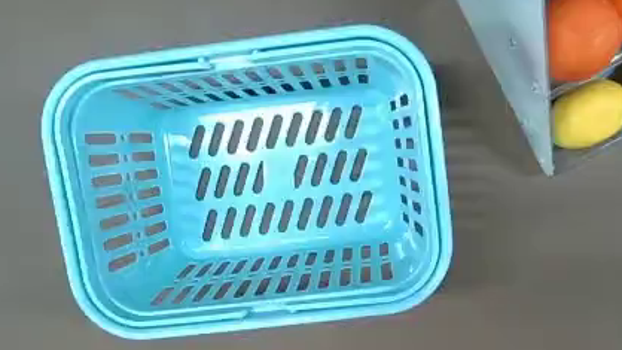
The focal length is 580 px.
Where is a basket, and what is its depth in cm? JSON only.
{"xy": [250, 51], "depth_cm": 45.5}
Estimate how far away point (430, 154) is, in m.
0.460
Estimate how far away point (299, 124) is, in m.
0.636
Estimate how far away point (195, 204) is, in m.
0.651
